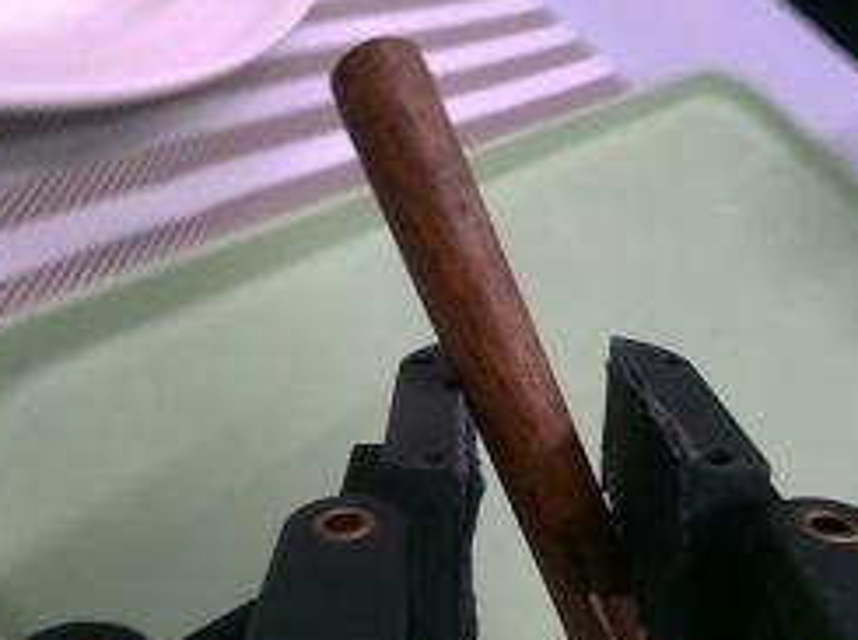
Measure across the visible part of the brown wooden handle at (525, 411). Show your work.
Physical size ≈ 1.0 cm
Edge pixels: (482, 430), (563, 396)
Apparent size = √((563 - 482)² + (430 - 396)²) = 88 px
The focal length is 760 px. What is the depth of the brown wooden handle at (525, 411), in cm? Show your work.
Distance = focal length · physical size / apparent size = 760 · 1.0 / 88 = 8.6 cm
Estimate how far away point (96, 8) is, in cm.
19.7
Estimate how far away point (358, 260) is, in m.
0.198
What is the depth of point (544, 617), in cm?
16.3
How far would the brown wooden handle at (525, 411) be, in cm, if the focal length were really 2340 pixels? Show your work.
Distance = focal length · physical size / apparent size = 2340 · 1.0 / 88 = 26.6 cm
